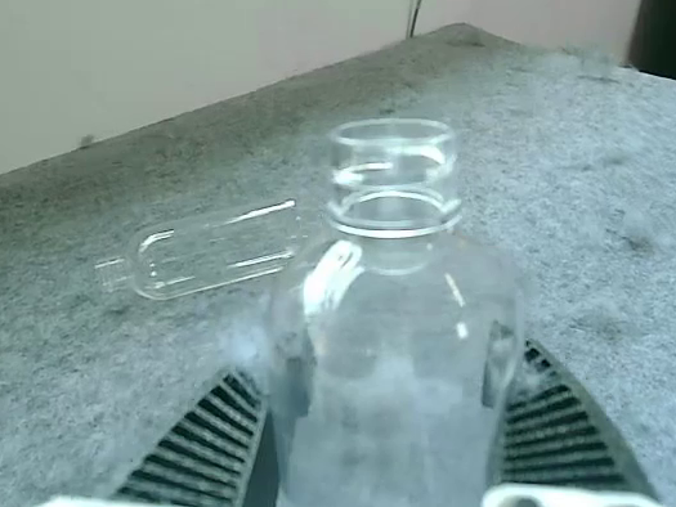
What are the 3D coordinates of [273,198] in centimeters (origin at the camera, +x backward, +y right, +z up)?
(-40.6, -4.5, 3.8)

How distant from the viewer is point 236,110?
0.53m

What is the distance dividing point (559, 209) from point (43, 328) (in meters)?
0.32

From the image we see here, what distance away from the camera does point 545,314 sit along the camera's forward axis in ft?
1.00

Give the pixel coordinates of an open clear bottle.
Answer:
[389, 321]

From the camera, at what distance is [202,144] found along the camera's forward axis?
47.5cm

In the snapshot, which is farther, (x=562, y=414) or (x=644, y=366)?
(x=644, y=366)

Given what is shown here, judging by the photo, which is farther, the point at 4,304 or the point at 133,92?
the point at 133,92

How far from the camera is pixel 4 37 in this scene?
1.323 feet

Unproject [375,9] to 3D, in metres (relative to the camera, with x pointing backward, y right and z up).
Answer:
(-0.629, 0.040, 0.263)

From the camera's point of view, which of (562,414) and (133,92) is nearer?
(562,414)

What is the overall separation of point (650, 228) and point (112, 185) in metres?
0.37

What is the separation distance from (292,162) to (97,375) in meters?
0.23

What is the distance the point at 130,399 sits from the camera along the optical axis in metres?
0.27

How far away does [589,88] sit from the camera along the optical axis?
558mm

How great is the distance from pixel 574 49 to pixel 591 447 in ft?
2.14

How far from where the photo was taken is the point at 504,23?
800mm

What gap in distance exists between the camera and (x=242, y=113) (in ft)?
1.72
